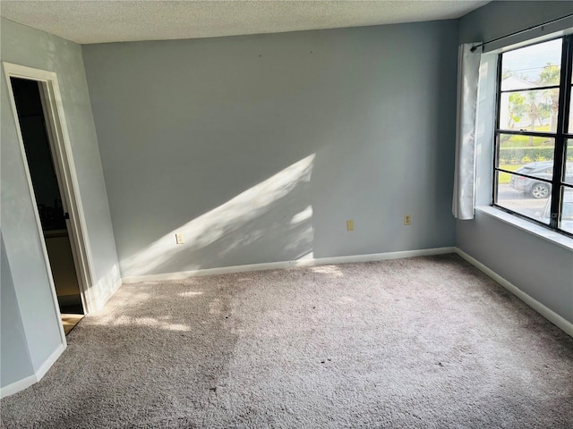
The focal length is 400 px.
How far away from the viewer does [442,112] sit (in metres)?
3.91

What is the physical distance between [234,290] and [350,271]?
3.83 ft

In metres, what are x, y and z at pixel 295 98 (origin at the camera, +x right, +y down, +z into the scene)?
(0.09, -1.11, 3.79)

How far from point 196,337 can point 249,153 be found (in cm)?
179

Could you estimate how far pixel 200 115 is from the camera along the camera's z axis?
3.76m

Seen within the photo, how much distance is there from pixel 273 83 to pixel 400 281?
2.20m

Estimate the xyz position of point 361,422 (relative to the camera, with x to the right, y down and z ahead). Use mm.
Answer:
(384, 1069, 2039)

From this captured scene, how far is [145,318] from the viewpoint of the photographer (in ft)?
10.8

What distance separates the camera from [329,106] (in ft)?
12.5

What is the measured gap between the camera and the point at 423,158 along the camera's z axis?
3992 millimetres

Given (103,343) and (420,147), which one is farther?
(420,147)

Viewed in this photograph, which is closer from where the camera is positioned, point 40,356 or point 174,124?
point 40,356

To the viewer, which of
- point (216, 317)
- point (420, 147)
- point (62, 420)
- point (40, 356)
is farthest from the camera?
point (420, 147)

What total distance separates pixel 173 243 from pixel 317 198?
5.01 feet

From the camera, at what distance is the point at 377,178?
4004mm

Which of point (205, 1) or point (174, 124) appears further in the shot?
point (174, 124)

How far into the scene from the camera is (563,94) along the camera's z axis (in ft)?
8.91

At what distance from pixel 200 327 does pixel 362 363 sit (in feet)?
4.21

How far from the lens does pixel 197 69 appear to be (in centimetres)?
367

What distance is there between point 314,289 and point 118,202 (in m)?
2.08

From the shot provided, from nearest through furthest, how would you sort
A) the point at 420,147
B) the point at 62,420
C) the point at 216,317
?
the point at 62,420 → the point at 216,317 → the point at 420,147

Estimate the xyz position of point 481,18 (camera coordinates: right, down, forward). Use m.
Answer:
(1.65, -1.66, 3.36)

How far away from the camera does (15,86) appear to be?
12.2 ft
